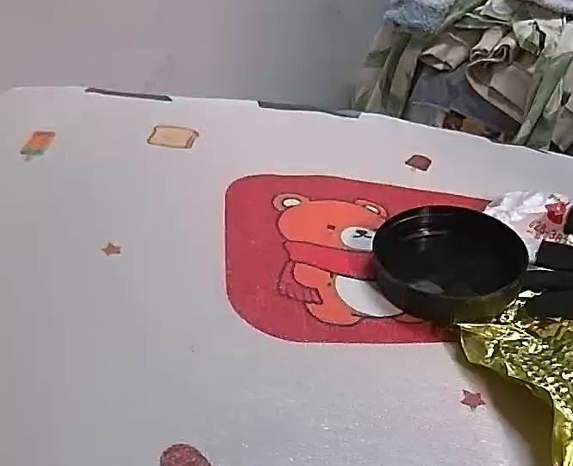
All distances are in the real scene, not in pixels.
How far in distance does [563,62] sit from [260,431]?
83.9 centimetres

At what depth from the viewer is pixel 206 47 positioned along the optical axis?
109.7 cm

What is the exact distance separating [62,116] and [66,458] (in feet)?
1.143

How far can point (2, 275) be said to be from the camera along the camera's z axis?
0.891 feet

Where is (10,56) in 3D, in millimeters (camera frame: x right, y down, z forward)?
(-562, -382, 941)

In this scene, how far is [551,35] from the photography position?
0.803 m

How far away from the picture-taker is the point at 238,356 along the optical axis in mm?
249

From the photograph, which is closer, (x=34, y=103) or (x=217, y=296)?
(x=217, y=296)

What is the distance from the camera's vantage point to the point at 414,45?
1063 millimetres

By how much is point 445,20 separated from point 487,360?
919mm

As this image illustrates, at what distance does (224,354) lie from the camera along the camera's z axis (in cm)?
24.9

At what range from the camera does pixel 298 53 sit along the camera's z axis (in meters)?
1.173

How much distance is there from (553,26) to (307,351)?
2.747 feet

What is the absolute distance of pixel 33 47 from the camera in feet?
3.118

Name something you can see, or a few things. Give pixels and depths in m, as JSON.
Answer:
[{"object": "desk", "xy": [31, 328], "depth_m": 0.244}, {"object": "black lid", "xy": [451, 261], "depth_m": 0.317}]

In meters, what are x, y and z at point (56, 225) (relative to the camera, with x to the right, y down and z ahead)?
(-0.146, -0.010, 0.317)

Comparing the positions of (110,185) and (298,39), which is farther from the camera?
(298,39)

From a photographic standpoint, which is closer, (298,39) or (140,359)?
(140,359)
